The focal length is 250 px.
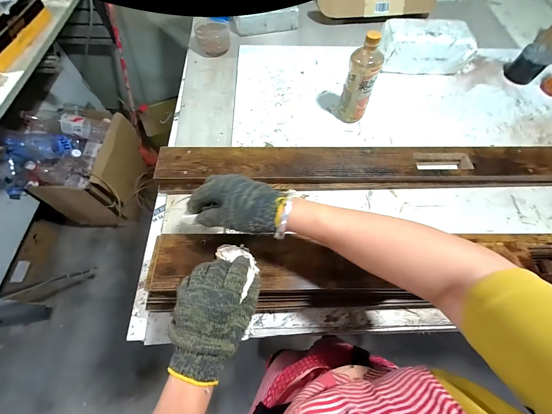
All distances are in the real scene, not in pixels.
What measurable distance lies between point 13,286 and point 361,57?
1.836m

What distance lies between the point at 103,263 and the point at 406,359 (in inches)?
66.26

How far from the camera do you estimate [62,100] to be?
132.3cm

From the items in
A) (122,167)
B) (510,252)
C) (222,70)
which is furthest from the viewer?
(122,167)

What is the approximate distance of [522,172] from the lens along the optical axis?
579mm

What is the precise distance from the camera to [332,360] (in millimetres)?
439

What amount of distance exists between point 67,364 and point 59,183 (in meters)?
0.889

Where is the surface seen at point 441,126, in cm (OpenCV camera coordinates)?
(47.1, -22.8, 70.0)

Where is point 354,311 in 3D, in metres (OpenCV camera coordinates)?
(0.139, 0.186, 0.437)

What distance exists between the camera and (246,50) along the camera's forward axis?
0.802 meters

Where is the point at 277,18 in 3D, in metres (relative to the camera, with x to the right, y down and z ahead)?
(0.004, -0.633, 0.829)

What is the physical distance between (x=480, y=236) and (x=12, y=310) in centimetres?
182.3

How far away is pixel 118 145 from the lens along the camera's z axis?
47.46 inches

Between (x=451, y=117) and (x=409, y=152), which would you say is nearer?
(x=409, y=152)

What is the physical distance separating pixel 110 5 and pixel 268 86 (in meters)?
1.019

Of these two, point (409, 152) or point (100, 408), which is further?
point (100, 408)

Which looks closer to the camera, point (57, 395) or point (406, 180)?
point (406, 180)

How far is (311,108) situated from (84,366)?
1.593 m

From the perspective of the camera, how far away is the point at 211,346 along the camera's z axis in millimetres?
279

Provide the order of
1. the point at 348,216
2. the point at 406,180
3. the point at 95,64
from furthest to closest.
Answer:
the point at 95,64, the point at 406,180, the point at 348,216

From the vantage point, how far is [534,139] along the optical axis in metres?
0.655

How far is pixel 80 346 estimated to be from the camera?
124.5 cm

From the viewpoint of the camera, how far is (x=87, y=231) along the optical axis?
1423 mm
